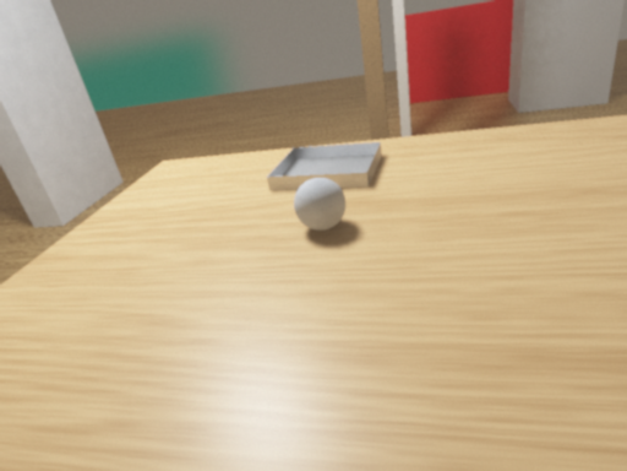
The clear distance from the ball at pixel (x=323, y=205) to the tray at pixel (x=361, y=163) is 9 cm.
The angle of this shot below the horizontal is 29°.
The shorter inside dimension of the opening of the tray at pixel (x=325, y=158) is 13 cm.
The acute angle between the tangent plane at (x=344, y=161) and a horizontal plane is 2°.
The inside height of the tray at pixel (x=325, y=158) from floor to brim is 2 cm.
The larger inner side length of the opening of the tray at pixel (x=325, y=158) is 16 cm.
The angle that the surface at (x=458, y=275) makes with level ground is 0°.
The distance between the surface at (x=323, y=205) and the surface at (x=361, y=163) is 25 cm.
